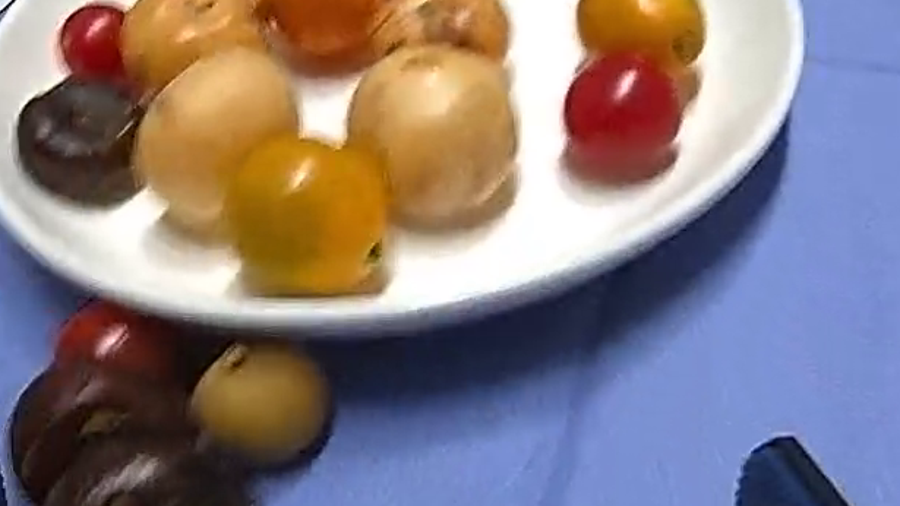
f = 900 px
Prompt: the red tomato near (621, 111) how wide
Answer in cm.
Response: In reality, the red tomato near (621, 111) is 3.0 cm wide.

